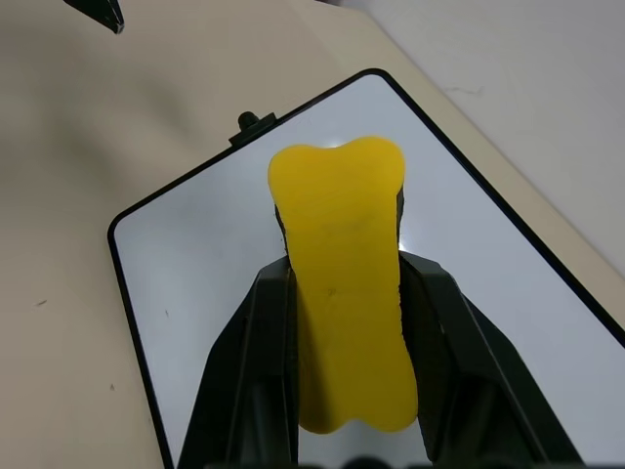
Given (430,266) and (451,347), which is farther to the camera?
(430,266)

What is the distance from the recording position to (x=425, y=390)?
7.6cm

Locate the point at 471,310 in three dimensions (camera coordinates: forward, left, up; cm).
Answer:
(7.2, -3.1, -1.4)

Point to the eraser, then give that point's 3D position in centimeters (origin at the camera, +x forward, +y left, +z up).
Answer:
(343, 283), at (8.4, -0.8, -1.1)

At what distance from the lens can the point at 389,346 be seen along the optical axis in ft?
0.270

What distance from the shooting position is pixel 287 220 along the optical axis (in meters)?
0.090

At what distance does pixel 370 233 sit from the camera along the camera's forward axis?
0.279 feet

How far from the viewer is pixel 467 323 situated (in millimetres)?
68

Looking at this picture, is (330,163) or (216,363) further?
(330,163)

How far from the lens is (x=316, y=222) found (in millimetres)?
86

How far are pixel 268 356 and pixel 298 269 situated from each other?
2.6cm

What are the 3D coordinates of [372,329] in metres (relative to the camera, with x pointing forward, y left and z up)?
(0.082, -0.014, -0.020)

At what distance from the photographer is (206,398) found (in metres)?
0.061

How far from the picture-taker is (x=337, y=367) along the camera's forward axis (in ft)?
0.274

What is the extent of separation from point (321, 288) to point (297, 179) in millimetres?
26

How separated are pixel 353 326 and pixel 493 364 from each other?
0.095 ft

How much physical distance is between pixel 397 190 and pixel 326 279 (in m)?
0.027
